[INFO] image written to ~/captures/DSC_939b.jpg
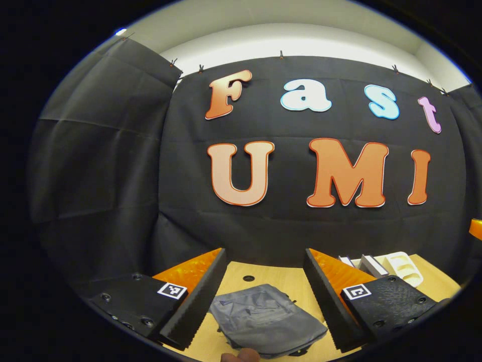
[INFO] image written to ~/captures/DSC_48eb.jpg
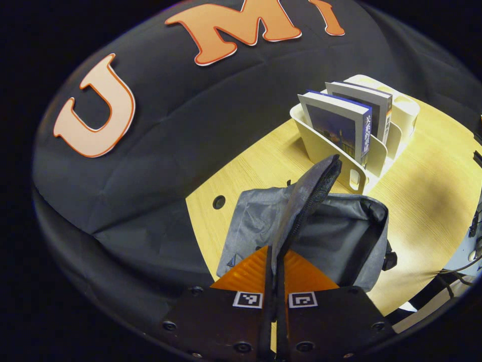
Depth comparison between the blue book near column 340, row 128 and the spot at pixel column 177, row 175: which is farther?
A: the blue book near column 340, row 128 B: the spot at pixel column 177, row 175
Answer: B
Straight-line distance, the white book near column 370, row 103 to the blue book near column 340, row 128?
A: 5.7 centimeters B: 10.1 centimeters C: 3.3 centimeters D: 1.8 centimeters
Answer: B
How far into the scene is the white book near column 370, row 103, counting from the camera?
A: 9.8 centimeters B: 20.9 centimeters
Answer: B
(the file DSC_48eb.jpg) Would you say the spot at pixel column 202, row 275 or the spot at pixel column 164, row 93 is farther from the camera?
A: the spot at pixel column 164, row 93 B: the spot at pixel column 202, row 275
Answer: B
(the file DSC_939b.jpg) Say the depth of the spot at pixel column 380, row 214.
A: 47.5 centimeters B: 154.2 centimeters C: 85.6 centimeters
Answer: A
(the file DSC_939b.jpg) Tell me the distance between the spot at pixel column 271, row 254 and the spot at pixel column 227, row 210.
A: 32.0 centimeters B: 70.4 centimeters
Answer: A
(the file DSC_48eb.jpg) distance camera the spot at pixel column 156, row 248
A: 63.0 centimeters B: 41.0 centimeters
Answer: A
